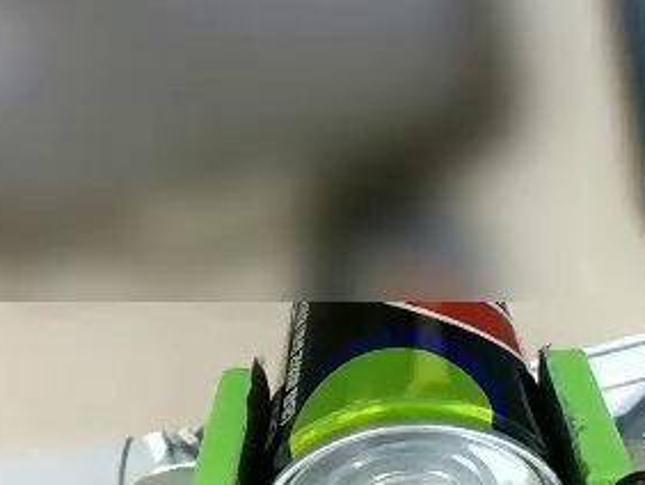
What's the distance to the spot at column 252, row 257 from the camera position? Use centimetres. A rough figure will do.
Somewhere near 39 centimetres.
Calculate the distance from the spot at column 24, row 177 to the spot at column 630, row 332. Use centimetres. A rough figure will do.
Looks like 30 centimetres.
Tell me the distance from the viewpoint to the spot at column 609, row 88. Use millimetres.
Approximately 342 millimetres.
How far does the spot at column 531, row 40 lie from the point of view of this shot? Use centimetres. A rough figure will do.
Depth: 34 centimetres.
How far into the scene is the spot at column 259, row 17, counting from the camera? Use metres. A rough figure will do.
I'd estimate 0.34 metres.
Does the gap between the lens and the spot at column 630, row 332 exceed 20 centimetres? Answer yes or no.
yes
